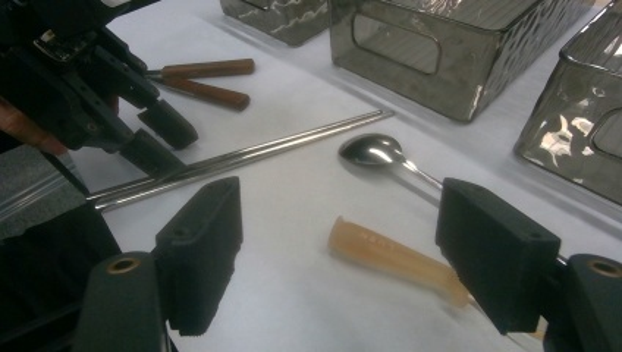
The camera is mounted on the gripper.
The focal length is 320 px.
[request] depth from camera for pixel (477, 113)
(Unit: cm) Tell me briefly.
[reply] The distance from the camera to pixel (477, 113) is 24.7 cm.
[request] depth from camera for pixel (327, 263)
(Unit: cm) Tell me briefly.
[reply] The distance from the camera to pixel (327, 263) is 19.0 cm.
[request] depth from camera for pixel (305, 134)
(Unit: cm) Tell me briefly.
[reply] The distance from the camera to pixel (305, 134) is 26.3 cm.
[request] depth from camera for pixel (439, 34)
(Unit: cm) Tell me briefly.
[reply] The distance from the camera to pixel (439, 34) is 21.6 cm.
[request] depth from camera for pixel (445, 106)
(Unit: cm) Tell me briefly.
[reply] The distance from the camera to pixel (445, 106) is 25.0 cm.
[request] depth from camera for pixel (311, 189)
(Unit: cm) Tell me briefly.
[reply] The distance from the camera to pixel (311, 189) is 22.6 cm.
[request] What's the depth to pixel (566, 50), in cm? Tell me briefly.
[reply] The depth of pixel (566, 50) is 17.3 cm.
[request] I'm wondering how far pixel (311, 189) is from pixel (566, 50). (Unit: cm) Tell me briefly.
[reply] Between pixel (566, 50) and pixel (311, 189), the distance is 16.8 cm.
